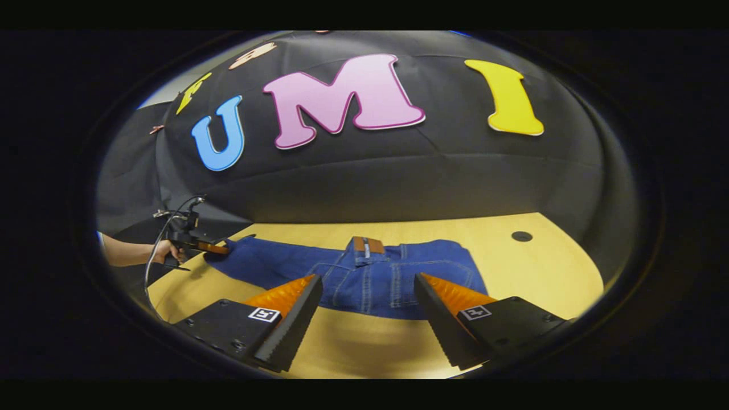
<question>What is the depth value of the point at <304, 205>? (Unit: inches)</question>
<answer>approx. 21.3 inches</answer>
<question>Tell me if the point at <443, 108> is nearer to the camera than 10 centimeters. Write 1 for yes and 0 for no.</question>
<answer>0</answer>
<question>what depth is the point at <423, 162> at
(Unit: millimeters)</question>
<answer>approx. 386 millimeters</answer>
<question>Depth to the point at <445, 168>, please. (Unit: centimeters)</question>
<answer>approx. 38.2 centimeters</answer>
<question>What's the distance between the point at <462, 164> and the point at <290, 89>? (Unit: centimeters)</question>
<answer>approx. 46.2 centimeters</answer>
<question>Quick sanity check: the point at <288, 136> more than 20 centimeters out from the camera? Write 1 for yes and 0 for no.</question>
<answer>1</answer>
